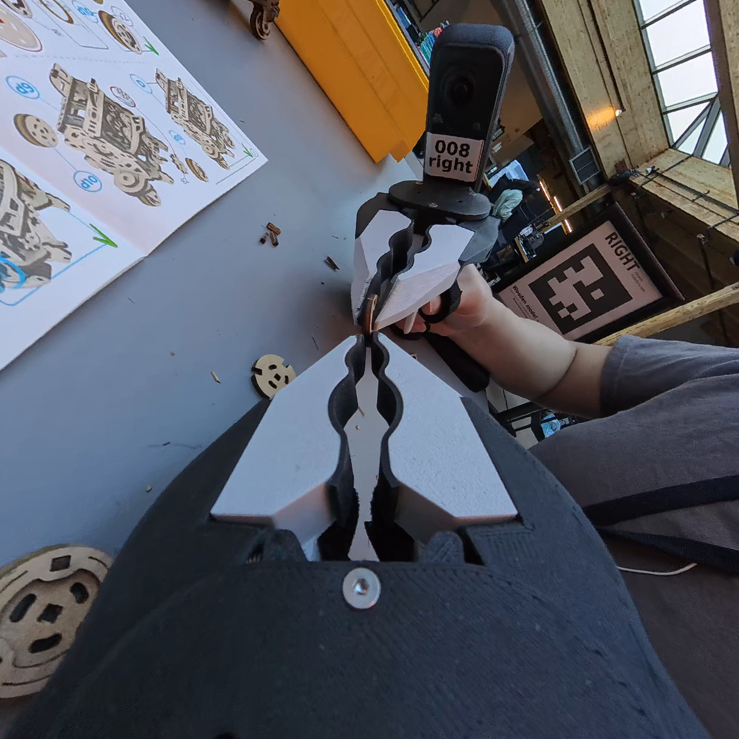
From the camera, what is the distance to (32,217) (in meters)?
0.101

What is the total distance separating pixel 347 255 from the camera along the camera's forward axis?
271 mm

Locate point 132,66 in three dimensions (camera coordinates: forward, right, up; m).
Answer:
(0.167, -0.125, 0.160)

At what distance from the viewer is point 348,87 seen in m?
0.396

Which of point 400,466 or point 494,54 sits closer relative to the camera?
point 400,466

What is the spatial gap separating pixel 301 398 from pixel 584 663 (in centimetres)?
7.8

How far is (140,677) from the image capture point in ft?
0.139

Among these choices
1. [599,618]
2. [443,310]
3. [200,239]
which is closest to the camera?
[599,618]

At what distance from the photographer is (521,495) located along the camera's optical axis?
6.8 cm

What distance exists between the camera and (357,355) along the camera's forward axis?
0.120m

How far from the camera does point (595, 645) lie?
4.5 centimetres

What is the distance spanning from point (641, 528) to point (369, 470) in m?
0.222

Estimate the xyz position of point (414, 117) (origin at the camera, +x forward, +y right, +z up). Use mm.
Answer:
(403, 57, 322)

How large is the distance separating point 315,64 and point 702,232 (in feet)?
23.024

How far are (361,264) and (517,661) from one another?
0.158 metres

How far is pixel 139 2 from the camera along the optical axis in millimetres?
194

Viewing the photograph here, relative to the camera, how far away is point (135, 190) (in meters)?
0.135

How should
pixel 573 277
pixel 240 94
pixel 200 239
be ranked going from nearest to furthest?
pixel 200 239 < pixel 240 94 < pixel 573 277

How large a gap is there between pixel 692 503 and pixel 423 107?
48.4 centimetres

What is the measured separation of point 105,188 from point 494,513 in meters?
0.174

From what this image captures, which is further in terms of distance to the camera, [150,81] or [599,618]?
[150,81]

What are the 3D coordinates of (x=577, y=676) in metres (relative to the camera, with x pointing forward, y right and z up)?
(0.042, 0.027, -0.040)

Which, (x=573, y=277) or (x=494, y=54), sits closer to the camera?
(x=494, y=54)
